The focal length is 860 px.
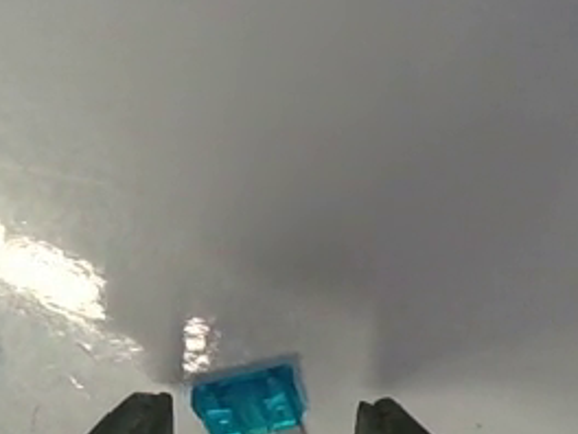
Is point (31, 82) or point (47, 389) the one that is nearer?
point (31, 82)

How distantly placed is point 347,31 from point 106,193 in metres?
0.044

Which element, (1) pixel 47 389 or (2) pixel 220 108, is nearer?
(2) pixel 220 108

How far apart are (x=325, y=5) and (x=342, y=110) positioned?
1.6 centimetres

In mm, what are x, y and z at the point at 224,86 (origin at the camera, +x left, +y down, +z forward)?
(9, -19, 129)

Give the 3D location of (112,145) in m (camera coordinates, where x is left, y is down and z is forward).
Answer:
(0.027, -0.011, 0.132)

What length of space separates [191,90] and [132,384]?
0.183 ft

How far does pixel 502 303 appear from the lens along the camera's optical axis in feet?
0.482

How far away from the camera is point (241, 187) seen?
136 mm

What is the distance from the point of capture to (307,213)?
0.138 meters

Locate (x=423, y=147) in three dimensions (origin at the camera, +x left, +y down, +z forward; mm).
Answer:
(-21, -10, 134)

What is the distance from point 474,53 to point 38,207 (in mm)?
71

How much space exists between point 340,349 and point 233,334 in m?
0.019

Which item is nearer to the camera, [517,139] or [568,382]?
[517,139]

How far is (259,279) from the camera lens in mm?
143

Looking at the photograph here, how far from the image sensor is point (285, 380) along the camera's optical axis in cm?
15.2

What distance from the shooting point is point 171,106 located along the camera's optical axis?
0.426 ft

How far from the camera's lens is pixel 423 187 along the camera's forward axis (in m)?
0.137

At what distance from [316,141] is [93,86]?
0.112 feet

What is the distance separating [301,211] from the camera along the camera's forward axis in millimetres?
138

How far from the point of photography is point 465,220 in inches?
5.49
